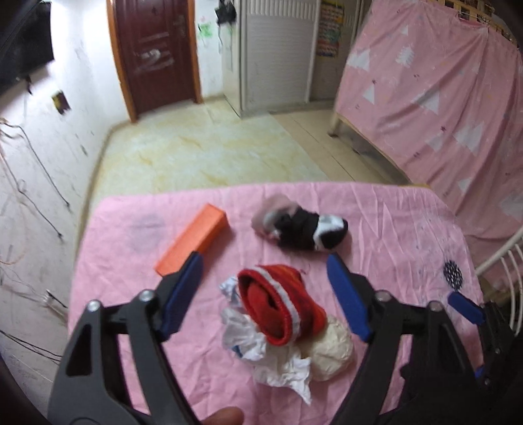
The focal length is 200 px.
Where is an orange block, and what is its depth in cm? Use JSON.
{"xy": [206, 226], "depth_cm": 19.4}
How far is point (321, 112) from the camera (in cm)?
204.8
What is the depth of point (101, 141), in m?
1.496
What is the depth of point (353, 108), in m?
1.346
